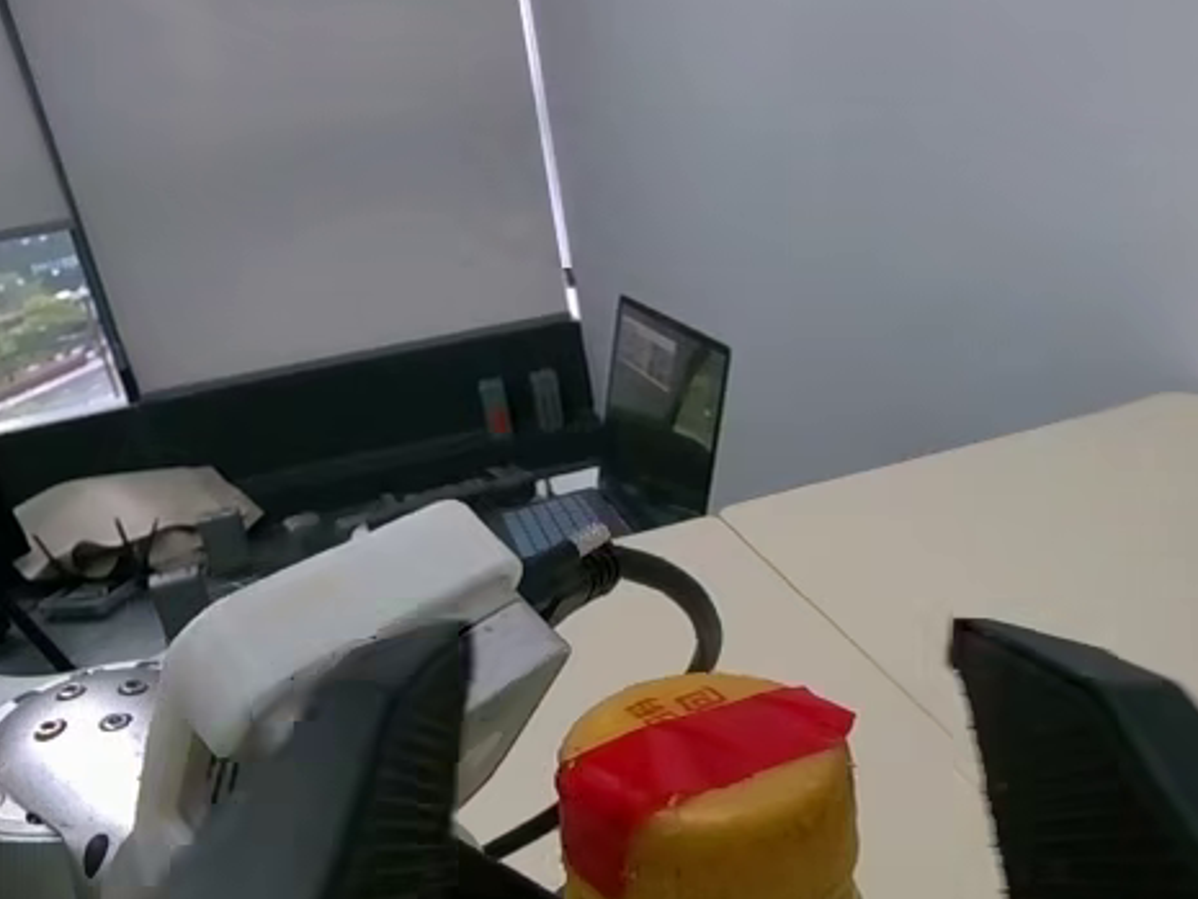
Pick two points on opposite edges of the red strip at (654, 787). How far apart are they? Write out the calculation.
Real span ≈ 2.5 cm
Endpoints: (564, 850), (797, 688)
Apparent span = √((797 − 564)² + (850 − 688)²) = 284 px
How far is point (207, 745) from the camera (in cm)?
10.3
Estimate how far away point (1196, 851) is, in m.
0.064
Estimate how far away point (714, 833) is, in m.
0.076
